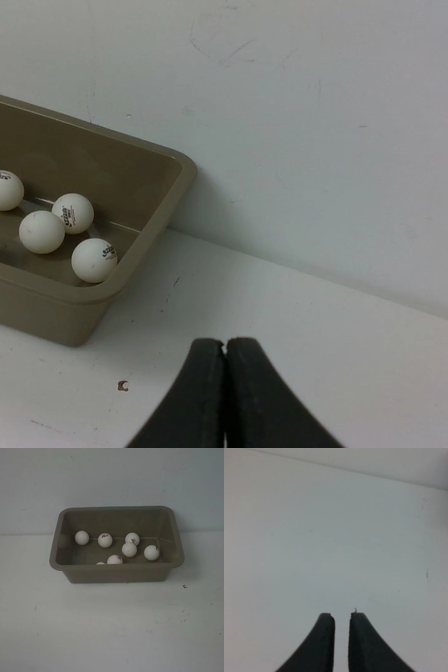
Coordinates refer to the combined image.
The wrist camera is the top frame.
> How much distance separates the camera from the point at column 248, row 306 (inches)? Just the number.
20.8
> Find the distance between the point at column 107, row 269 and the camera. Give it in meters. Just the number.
0.492
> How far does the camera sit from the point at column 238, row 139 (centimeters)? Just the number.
53.0
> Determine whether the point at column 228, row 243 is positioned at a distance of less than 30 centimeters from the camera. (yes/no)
No.
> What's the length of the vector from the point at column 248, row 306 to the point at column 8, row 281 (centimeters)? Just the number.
23.3
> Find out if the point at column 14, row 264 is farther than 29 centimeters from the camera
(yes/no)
Yes.
